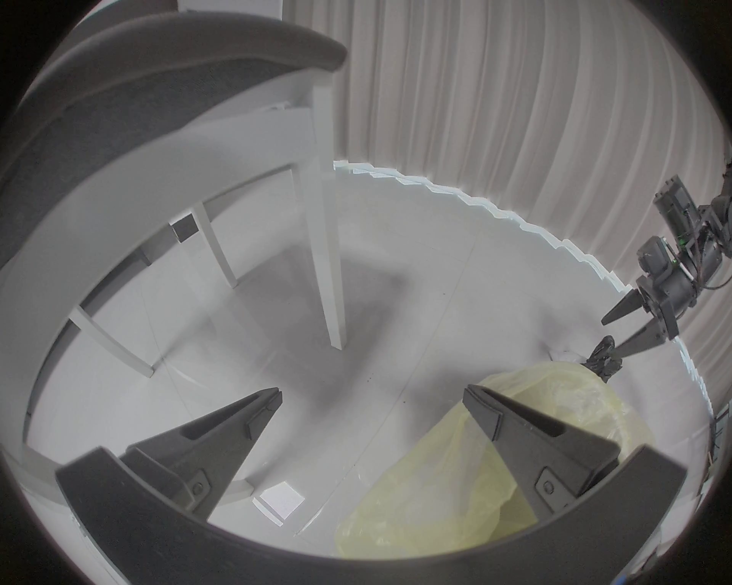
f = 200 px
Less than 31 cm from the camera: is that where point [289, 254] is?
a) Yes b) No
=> b)
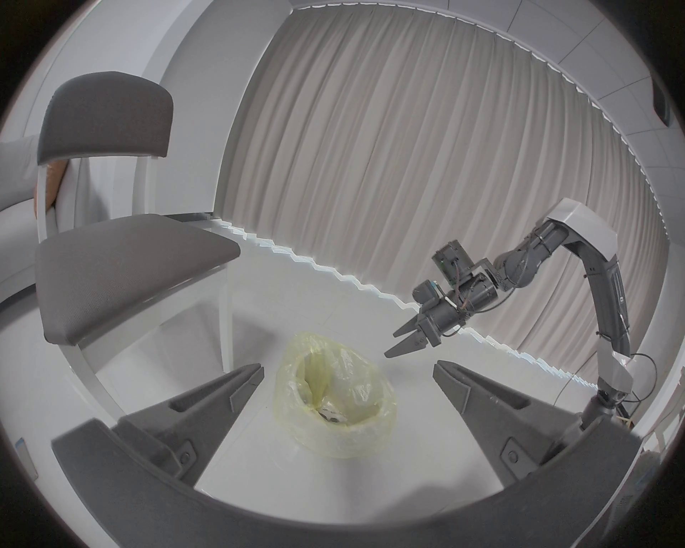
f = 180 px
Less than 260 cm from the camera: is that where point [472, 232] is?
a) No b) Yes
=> b)
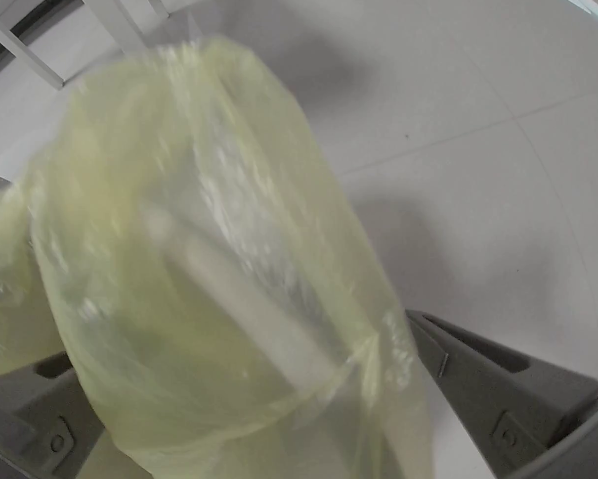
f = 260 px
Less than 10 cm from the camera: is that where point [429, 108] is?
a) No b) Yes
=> a)
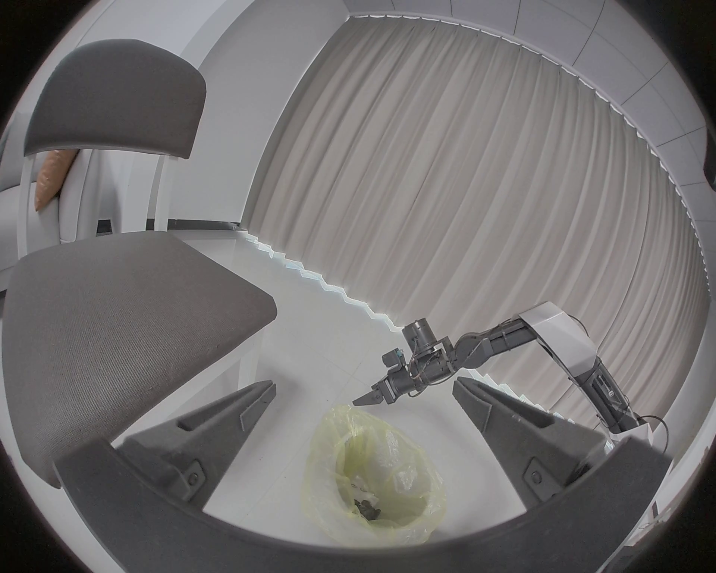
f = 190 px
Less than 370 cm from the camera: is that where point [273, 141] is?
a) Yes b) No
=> a)
